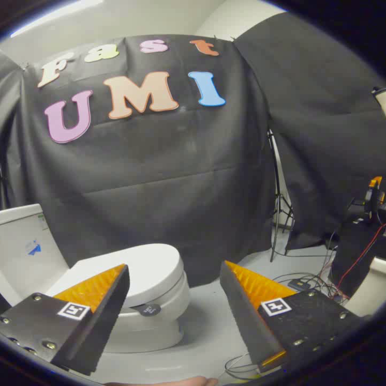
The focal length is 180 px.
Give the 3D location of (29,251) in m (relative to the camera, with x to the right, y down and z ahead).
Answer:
(-0.512, 0.208, 0.343)

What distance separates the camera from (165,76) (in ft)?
2.548

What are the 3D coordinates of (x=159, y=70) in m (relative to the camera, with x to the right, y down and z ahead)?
(-0.169, -0.820, 0.765)

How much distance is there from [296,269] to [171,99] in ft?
4.257

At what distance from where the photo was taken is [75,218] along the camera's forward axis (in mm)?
735

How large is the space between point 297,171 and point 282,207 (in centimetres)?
35.6

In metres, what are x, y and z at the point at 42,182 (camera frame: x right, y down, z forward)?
(-0.790, -0.079, 0.676)

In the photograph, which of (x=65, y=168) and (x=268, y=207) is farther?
(x=268, y=207)

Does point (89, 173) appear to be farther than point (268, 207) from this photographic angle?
No

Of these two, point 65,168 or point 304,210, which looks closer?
point 65,168

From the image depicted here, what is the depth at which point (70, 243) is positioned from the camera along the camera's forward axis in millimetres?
731

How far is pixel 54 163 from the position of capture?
2.288 ft

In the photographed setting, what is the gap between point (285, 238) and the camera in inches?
48.01

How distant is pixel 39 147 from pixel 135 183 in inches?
24.82

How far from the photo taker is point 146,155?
0.801 metres

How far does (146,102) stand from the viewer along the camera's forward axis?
2.529 ft

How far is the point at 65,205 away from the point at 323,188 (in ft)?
4.837

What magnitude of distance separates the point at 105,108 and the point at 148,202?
607mm

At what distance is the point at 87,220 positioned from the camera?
74.9 cm

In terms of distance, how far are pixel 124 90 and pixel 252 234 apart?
1.184 m

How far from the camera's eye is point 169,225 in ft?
2.687
